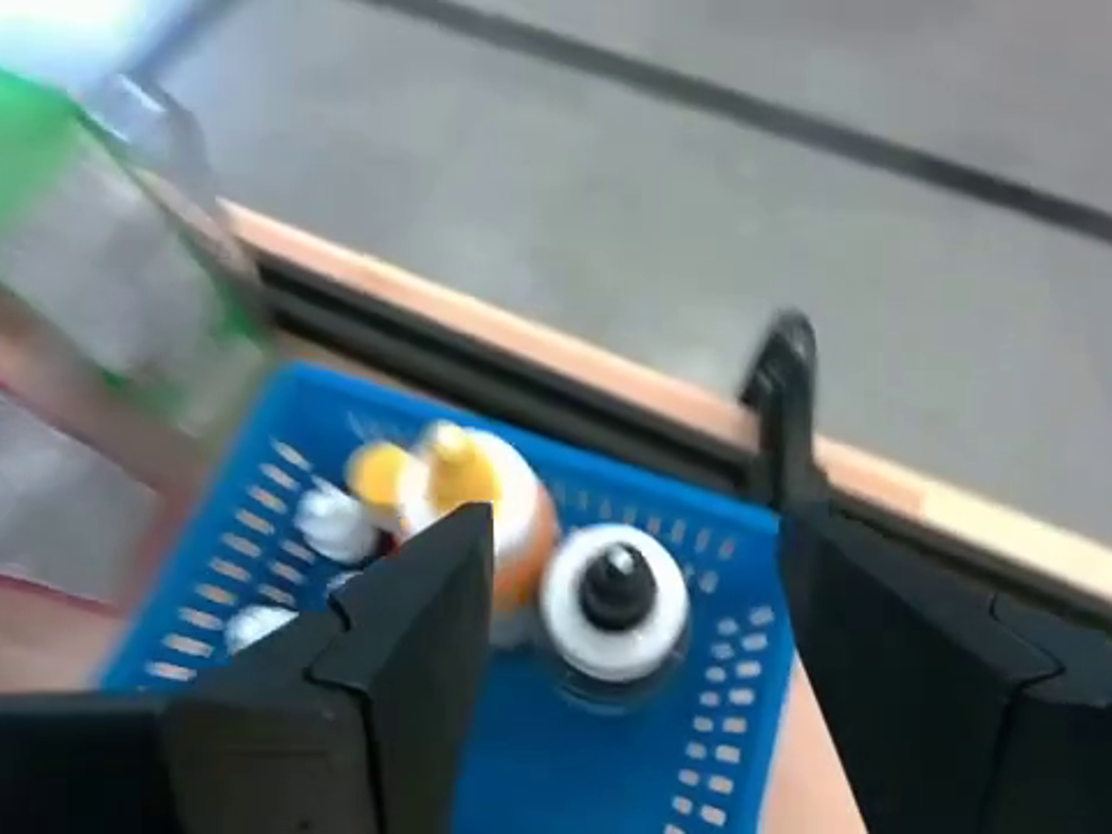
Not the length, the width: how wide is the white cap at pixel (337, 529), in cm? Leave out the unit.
2.4
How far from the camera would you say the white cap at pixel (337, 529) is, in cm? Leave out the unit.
20.8
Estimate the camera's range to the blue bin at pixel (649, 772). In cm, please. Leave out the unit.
21.5
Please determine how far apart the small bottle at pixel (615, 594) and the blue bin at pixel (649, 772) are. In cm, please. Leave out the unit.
8.5
